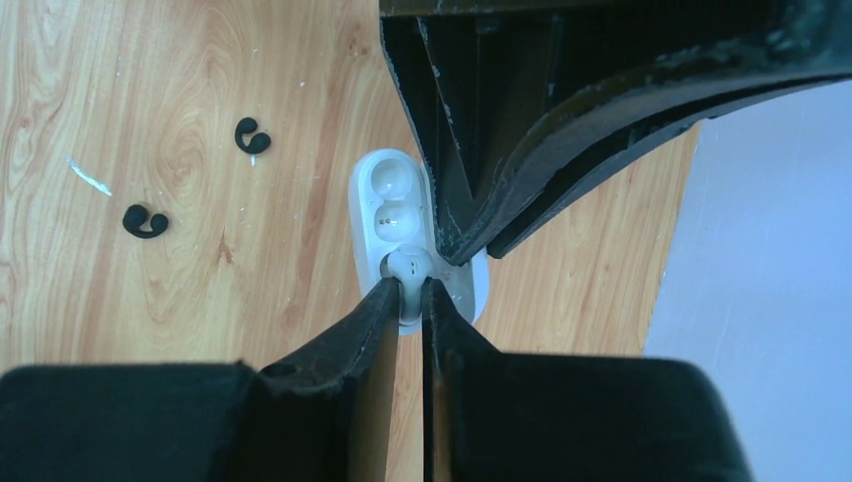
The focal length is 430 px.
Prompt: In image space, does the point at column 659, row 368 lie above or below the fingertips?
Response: below

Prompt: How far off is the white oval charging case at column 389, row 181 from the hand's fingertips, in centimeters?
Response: roughly 4 cm

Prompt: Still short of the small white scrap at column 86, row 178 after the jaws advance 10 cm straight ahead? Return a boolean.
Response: true

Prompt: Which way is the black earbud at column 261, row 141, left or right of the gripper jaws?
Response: left

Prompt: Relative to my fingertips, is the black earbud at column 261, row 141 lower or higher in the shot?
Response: higher

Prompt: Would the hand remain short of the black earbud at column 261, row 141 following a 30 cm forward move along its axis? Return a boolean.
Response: false

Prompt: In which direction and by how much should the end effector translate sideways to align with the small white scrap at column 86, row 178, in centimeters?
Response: left 22 cm

